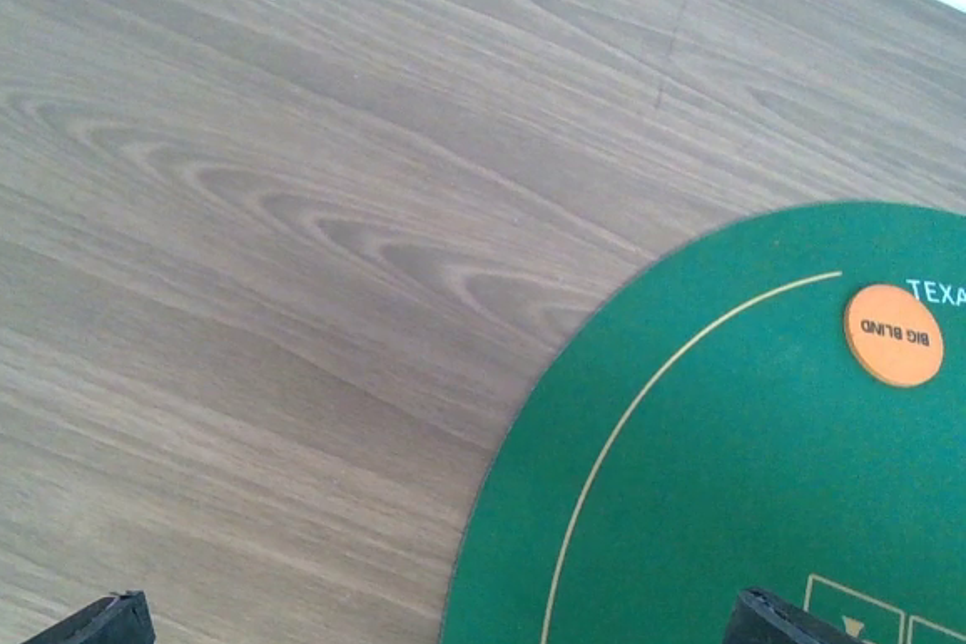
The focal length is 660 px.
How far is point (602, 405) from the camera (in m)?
0.262
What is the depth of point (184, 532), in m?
0.222
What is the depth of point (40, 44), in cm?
26.6
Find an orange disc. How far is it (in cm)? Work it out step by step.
Pixel: (893, 335)
Opposite edges: (854, 296), (934, 376)
Span in the image = sqrt((934 - 854)^2 + (376 - 296)^2) = 113 px
Real span: about 5.0 cm
Distance = focal length * real span / span in the image = 660 * 5.0 / 113 = 29.2 cm
